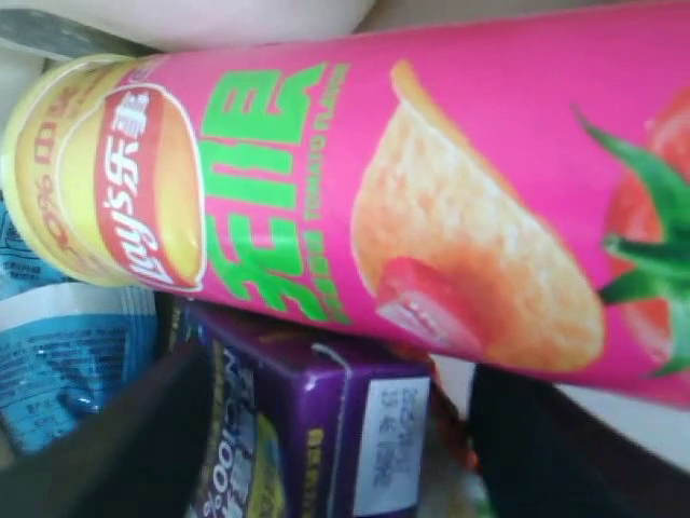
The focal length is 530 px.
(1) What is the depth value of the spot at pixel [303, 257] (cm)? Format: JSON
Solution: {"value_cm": 9.5}
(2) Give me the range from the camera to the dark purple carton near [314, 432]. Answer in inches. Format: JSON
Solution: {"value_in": 3.6}
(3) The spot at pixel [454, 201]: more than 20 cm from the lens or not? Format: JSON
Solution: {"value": false}
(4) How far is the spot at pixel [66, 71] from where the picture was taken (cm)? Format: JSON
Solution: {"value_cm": 14.4}
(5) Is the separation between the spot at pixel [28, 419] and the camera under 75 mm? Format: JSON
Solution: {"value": false}
